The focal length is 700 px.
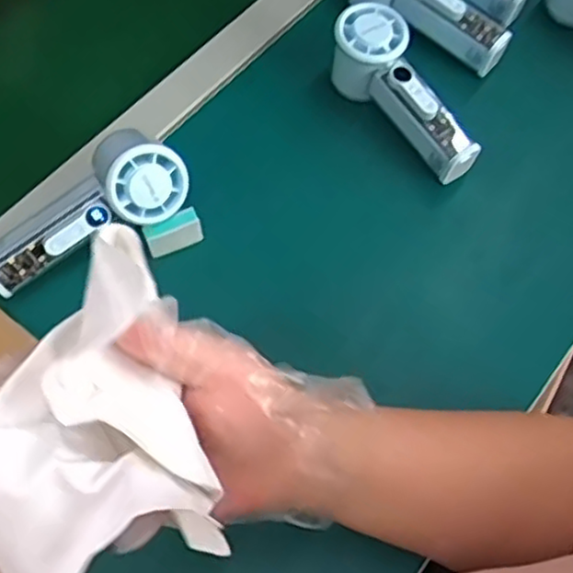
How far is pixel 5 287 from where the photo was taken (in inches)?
19.19

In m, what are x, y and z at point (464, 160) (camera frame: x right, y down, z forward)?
(0.135, -0.095, 0.529)

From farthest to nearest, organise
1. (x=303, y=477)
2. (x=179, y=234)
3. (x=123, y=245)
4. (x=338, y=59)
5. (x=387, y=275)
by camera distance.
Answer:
(x=387, y=275)
(x=338, y=59)
(x=179, y=234)
(x=303, y=477)
(x=123, y=245)

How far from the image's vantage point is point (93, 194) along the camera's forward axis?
49.0cm

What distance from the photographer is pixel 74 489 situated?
0.860 feet

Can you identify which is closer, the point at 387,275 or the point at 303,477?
the point at 303,477

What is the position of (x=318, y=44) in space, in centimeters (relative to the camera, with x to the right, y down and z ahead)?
(2.6, -19.5, 56.7)

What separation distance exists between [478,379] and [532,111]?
0.303 meters

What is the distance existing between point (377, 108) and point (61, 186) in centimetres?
27.1

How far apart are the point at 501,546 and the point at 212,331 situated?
7.97 inches

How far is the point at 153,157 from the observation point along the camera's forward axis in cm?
48.3

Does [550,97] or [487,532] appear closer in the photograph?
[487,532]

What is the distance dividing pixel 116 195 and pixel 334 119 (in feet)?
0.769

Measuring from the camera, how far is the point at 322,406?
12.37 inches

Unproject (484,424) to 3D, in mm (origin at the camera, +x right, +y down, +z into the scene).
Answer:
(113, 78, 399)

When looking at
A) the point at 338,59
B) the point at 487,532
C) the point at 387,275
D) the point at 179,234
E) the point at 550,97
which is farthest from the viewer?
the point at 387,275

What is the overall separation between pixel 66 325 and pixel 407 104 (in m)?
0.349

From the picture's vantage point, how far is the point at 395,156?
0.633 meters

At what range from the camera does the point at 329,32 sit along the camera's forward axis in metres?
0.554

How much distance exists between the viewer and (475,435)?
38.5cm

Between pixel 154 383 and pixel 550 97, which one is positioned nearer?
pixel 154 383

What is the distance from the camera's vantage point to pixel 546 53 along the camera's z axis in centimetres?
63.3

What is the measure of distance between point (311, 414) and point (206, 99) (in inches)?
16.24
